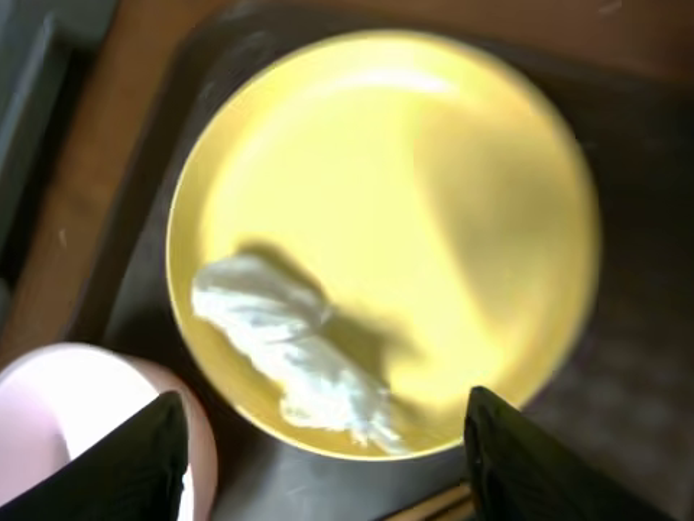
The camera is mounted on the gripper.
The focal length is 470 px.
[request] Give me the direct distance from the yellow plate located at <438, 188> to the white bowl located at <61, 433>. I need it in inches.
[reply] Roughly 9.0 in.
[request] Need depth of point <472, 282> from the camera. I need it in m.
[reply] 0.211 m.
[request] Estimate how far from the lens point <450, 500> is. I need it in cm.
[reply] It's about 20.5 cm away.
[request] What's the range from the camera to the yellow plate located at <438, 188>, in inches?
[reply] It's roughly 8.5 in from the lens.
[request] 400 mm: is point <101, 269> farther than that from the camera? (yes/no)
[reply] no
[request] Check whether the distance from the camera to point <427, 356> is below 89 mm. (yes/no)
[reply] no
